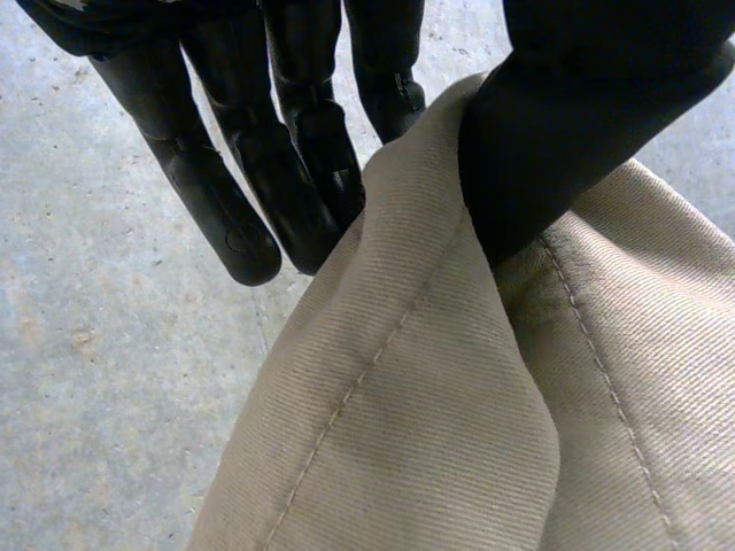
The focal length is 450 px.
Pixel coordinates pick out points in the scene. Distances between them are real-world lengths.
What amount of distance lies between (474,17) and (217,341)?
0.861m

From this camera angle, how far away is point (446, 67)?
934 millimetres

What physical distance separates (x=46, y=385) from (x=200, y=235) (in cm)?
28.4

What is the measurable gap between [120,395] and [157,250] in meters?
0.212

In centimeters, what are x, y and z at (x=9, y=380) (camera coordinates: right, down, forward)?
(-46.1, 13.0, 57.4)

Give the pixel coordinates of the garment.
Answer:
(459,402)

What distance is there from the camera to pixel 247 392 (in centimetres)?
70.9

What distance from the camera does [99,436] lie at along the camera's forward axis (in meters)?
0.615

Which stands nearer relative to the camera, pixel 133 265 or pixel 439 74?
pixel 133 265

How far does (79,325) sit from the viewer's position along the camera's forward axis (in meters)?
0.611

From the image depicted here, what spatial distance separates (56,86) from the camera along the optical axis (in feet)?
2.010

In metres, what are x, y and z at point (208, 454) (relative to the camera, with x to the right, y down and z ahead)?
(-0.242, 0.264, 0.677)

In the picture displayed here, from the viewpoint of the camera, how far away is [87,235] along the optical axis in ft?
2.037

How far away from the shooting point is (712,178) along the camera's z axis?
1.060 meters

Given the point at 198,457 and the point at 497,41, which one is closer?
the point at 198,457

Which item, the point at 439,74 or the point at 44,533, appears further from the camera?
the point at 439,74

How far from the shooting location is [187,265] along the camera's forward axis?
0.679 meters

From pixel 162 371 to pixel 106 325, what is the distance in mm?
100
